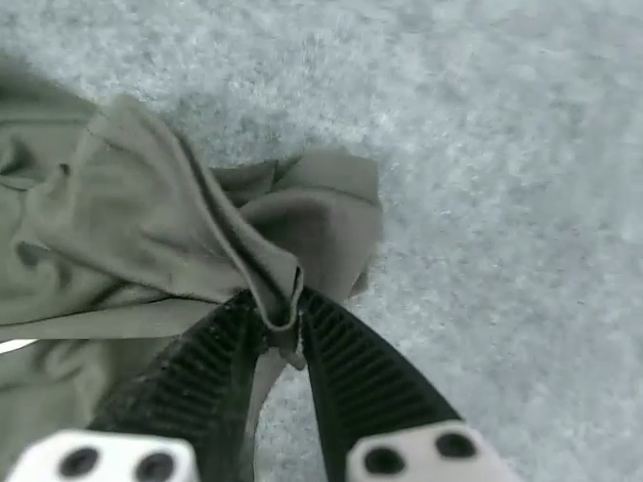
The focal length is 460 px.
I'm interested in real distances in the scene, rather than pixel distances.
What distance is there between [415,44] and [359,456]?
15.8 centimetres

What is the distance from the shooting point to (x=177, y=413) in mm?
85

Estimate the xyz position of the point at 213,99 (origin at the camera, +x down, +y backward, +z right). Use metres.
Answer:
(-0.054, -0.175, -0.041)

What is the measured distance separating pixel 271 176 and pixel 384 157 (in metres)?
0.05

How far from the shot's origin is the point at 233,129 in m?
0.18

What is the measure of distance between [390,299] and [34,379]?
0.14m

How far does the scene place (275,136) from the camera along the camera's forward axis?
0.18 metres

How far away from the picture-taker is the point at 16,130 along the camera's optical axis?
0.15m

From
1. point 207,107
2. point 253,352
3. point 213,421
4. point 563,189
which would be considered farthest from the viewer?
point 563,189

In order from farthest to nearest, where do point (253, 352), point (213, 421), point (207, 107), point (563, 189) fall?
point (563, 189)
point (207, 107)
point (253, 352)
point (213, 421)

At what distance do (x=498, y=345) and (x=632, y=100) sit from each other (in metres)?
0.12

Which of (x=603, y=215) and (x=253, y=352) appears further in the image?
(x=603, y=215)

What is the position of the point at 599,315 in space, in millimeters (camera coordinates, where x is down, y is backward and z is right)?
(36, -226, 133)

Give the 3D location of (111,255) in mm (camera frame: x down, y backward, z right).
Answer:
(5, -149, -68)

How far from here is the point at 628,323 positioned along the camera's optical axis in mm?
229

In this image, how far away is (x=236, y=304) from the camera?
12.2cm

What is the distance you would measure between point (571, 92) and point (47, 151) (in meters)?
0.20

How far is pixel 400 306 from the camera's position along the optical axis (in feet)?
0.68

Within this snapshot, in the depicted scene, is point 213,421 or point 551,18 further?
point 551,18

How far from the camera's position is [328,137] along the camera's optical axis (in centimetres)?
18.5

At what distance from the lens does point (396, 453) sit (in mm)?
75

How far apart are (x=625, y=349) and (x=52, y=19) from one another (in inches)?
11.26
